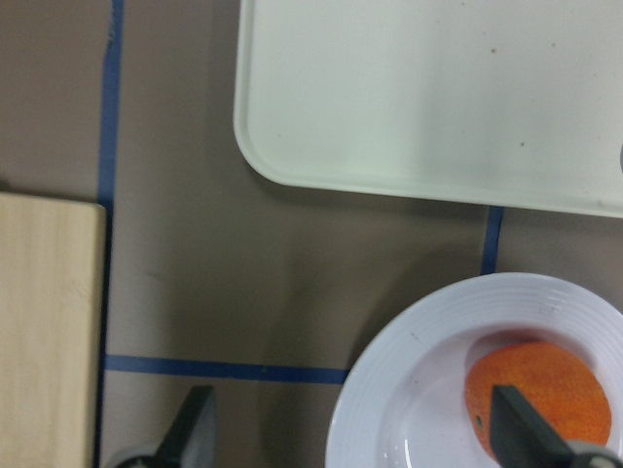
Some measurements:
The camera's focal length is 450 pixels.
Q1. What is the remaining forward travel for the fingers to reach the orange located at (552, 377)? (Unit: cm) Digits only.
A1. 9.1

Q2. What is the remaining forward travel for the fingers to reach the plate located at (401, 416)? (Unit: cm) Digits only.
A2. 12.4

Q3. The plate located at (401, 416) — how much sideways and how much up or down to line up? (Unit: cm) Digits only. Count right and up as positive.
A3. [4.4, -7.3]

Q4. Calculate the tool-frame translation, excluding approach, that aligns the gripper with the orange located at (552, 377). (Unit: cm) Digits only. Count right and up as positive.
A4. [12.2, -3.3]

